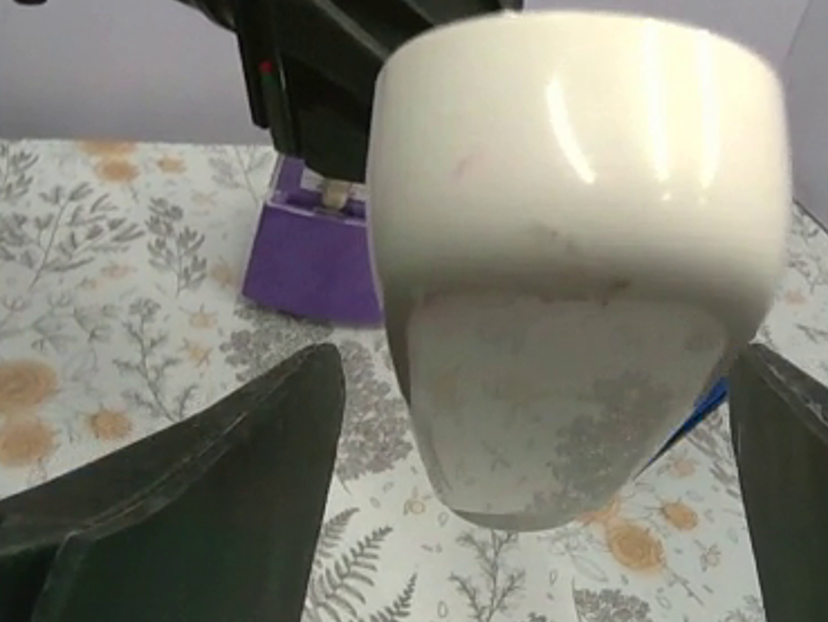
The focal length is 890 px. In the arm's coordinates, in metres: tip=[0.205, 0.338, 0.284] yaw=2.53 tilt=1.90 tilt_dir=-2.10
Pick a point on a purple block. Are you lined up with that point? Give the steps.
Purple block: pixel (308, 270)
Where the gripper would land, going straight down: below the image
Offset right in the image: about -0.092 m
Offset up in the image: about 0.330 m
Image right, in the arm's axes = (cos(yaw), sin(yaw)) = (cos(2.53), sin(2.53)) = (-0.819, 0.574)
Image up, in the arm's axes = (-sin(yaw), cos(yaw)) = (-0.574, -0.819)
Move = offset right * image right + offset up * image up = -0.092 * (-0.819, 0.574) + 0.330 * (-0.574, -0.819) = (-0.114, -0.323) m
Target = tip + move = (0.205, 0.338) + (-0.114, -0.323) = (0.091, 0.015) m
Length of the move = sqrt((-0.114)^2 + (-0.323)^2) = 0.343 m
Lined up (within 0.02 m)? 0.343 >= 0.02, so no
